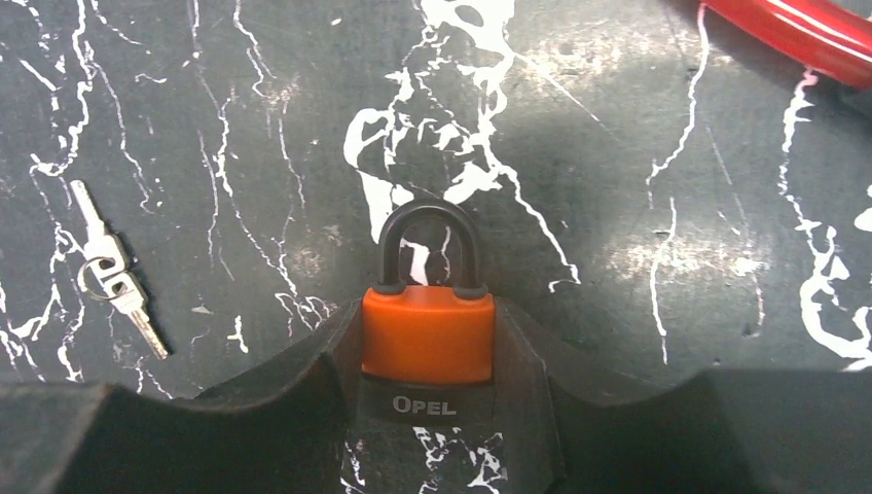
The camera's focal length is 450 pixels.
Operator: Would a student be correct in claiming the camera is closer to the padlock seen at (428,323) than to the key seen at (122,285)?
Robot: yes
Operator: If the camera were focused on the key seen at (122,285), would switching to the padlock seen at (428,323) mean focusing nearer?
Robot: yes
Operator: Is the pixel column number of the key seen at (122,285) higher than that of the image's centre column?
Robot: no
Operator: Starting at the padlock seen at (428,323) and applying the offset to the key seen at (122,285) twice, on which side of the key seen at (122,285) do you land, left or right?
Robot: left
